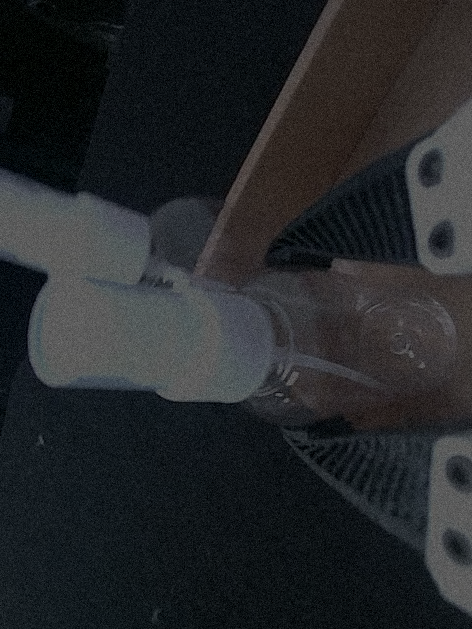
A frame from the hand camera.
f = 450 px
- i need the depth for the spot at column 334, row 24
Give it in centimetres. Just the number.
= 13.9
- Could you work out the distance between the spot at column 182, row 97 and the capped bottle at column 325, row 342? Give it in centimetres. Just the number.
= 20.3
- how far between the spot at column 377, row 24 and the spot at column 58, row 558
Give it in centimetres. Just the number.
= 37.6
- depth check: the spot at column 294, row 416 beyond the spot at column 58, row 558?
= No
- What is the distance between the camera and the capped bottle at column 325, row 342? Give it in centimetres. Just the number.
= 10.2
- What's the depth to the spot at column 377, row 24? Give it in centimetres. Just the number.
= 14.9
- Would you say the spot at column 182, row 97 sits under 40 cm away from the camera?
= Yes
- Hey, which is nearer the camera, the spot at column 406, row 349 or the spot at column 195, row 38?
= spot at column 406, row 349
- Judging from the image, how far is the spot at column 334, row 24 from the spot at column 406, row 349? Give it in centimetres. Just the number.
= 10.2
